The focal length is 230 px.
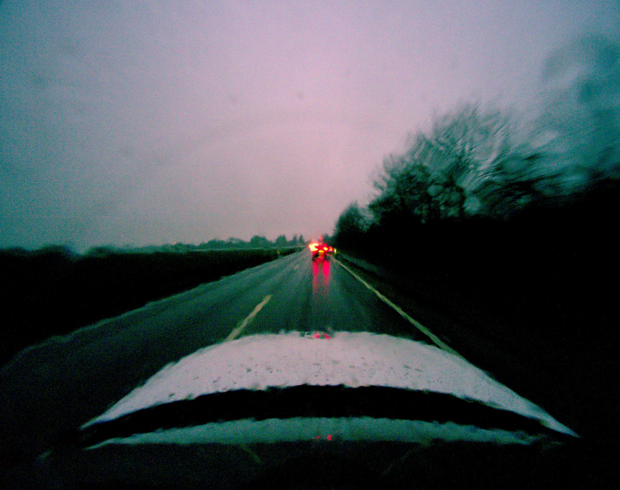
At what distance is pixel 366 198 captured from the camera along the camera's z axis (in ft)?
94.2

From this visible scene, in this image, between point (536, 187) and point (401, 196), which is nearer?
point (536, 187)

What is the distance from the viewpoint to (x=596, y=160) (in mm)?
8694

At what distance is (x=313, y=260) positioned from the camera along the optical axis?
2445 centimetres

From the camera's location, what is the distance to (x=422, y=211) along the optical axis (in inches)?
662

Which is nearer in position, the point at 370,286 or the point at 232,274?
the point at 370,286

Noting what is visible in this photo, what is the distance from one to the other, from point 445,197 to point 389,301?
12406mm

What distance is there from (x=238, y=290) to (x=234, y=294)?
0.67m

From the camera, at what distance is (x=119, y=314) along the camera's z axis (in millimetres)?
5867

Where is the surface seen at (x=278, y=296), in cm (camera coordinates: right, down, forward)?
(-105, 154, 682)

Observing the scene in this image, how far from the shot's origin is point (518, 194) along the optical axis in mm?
11932

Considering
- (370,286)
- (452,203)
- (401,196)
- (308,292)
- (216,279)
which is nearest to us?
(308,292)

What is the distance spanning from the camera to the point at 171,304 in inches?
263

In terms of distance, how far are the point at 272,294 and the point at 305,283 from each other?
7.72 feet

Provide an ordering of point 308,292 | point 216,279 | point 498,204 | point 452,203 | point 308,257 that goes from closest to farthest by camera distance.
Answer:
point 308,292 < point 216,279 < point 498,204 < point 452,203 < point 308,257

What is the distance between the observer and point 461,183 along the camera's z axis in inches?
711

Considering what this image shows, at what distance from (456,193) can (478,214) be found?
710 centimetres

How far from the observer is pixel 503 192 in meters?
12.8

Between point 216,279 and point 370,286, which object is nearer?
point 370,286

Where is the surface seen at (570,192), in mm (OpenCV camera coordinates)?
(9362, -1867, 8493)

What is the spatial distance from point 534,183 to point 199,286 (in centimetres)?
1758

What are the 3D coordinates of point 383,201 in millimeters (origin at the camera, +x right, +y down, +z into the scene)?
(5550, -3370, 18738)

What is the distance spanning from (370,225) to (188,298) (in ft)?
81.6
